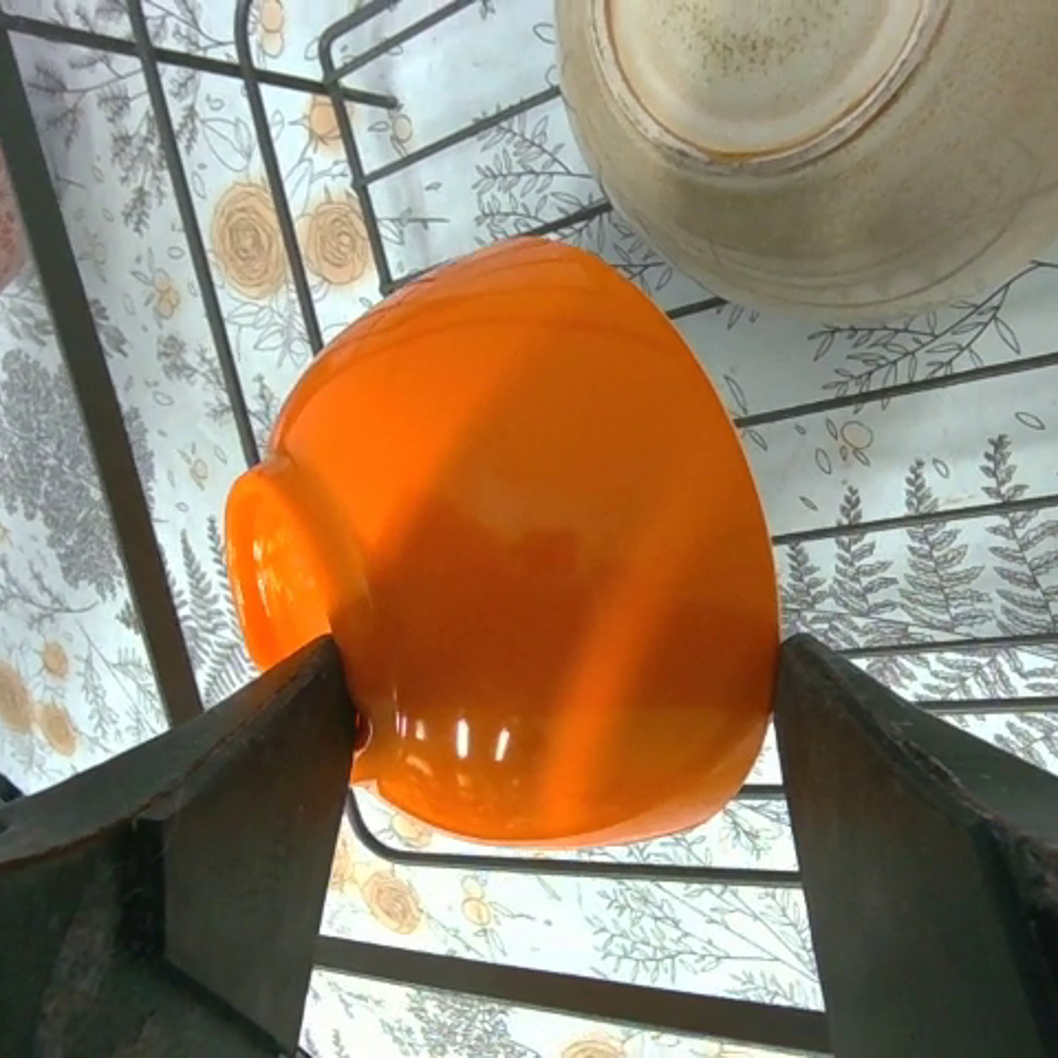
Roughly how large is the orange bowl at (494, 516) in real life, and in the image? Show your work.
Physical size ≈ 9.4 cm
Opposite edges: (408, 286), (593, 843)
Size in the image = √((593 − 408)² + (843 − 286)²) = 587 px
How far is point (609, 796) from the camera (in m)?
0.142
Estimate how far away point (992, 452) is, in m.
0.228
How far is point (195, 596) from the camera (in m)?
0.393
